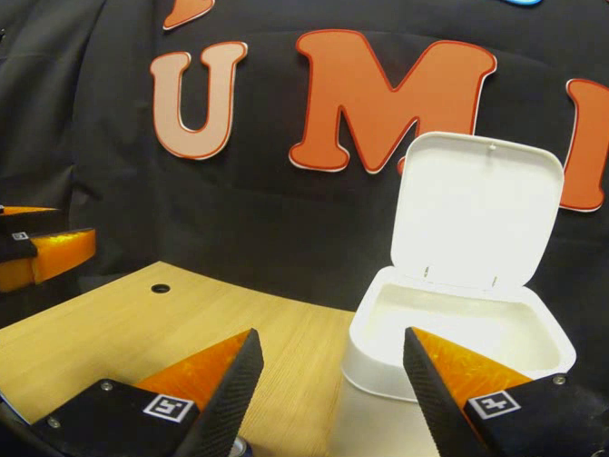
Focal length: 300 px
The distance between the lens and the spot at (x=118, y=343) is 42.6cm.
In this image, the depth of the spot at (x=336, y=22) is roughly 38.0cm.
In this image, the depth of the lid seen at (x=474, y=211) is roughly 26.6cm.
Looking at the spot at (x=572, y=174) and the spot at (x=422, y=144), the one further back is the spot at (x=572, y=174).
The spot at (x=123, y=256) sits 78.1cm from the camera.
The spot at (x=109, y=66) is at a depth of 57.8cm.
Measured from the camera, the spot at (x=226, y=3) is 42.4cm away.
